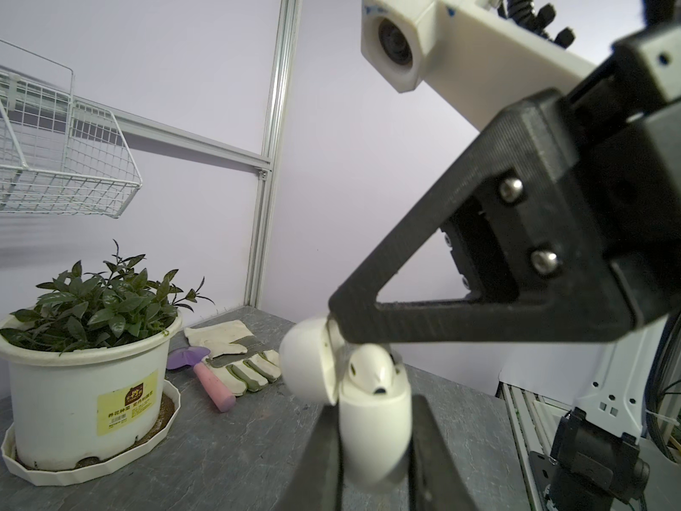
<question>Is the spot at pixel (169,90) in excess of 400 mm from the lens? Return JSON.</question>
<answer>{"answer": true}</answer>
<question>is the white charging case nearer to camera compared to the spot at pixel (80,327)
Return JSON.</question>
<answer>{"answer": true}</answer>
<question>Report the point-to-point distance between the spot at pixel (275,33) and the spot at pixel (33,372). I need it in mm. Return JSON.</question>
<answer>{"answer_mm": 832}</answer>
